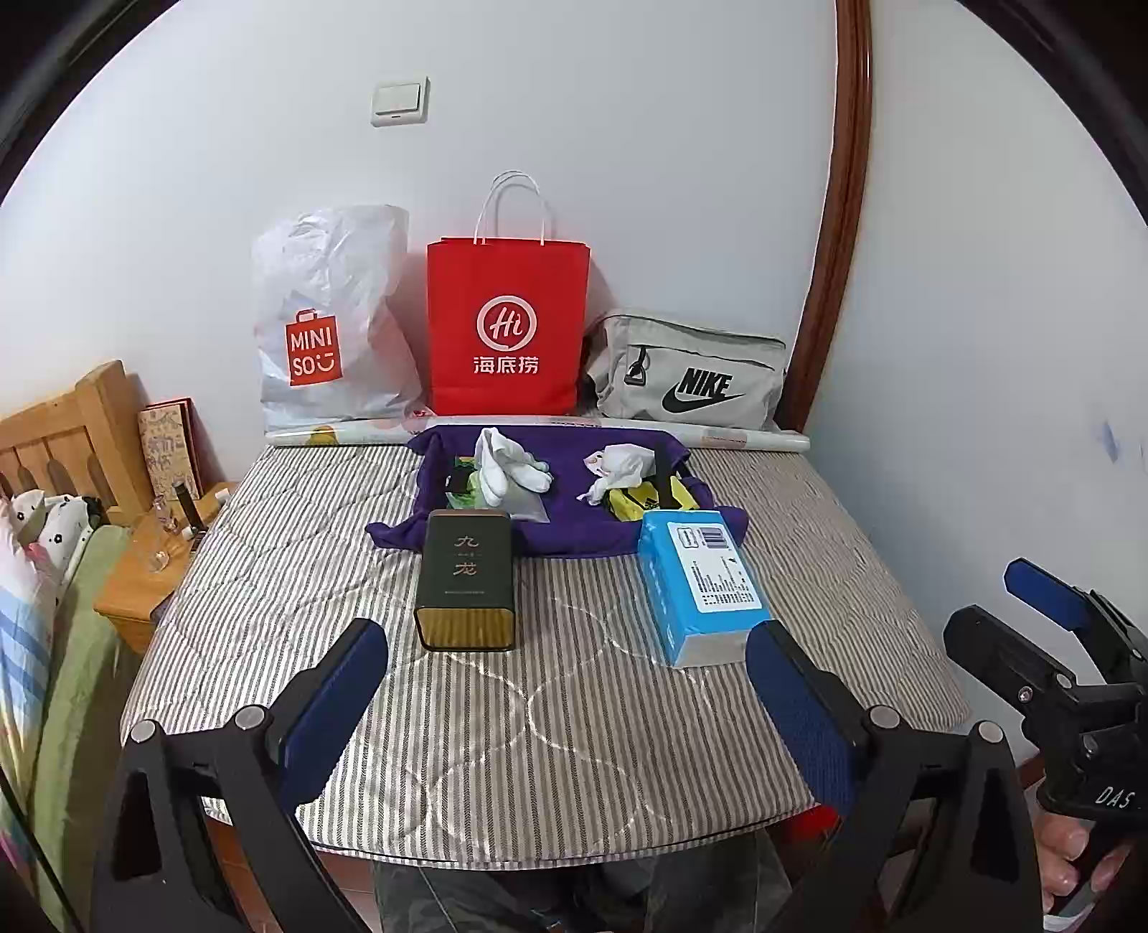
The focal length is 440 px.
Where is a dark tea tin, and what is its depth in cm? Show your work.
Pixel: (467, 582)
Edge pixels: (418, 581), (513, 581)
Size in the image = 513 - 418 = 95 px
Actual size ~ 7.8 cm
Distance = focal length * actual size / size in the image = 440 * 7.8 / 95 = 36.1 cm
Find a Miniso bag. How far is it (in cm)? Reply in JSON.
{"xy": [331, 324], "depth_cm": 49.1}
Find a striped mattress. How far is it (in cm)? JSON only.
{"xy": [503, 718], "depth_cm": 31.6}
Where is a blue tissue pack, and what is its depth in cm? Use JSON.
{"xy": [700, 585], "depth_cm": 37.0}
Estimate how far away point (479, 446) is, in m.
0.490
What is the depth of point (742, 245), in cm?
66.9
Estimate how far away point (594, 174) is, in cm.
56.9
